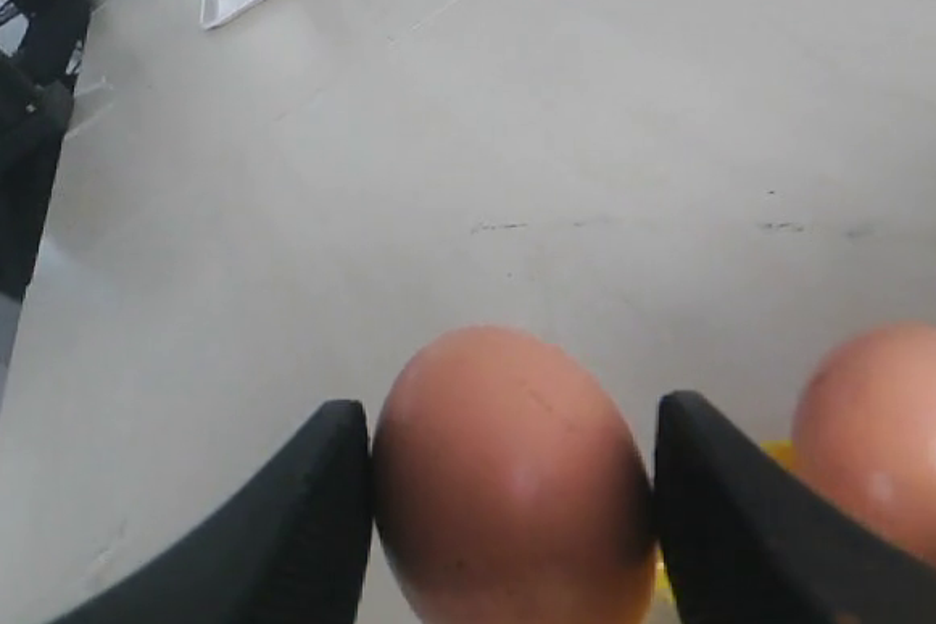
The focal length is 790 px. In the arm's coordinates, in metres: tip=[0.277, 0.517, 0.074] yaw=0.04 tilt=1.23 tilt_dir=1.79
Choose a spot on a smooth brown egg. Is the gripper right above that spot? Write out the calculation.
Smooth brown egg: pixel (503, 526)
Going straight down, the gripper lands at: (510, 457)
Error right in the image: about 0.003 m
Error up in the image: about -0.016 m
Image right, in the arm's axes = (cos(yaw), sin(yaw)) = (cos(0.04), sin(0.04)) = (0.999, 0.040)
Image up, in the arm's axes = (-sin(yaw), cos(yaw)) = (-0.040, 0.999)
Move = error right * image right + error up * image up = 0.003 * (0.999, 0.040) + (-0.016) * (-0.040, 0.999) = (0.004, -0.016) m
Target = tip + move = (0.277, 0.517) + (0.004, -0.016) = (0.281, 0.501) m
Distance to move = sqrt(0.004^2 + (-0.016)^2) = 0.016 m
Lined up (within 0.02 m)? 0.016 < 0.02, so yes
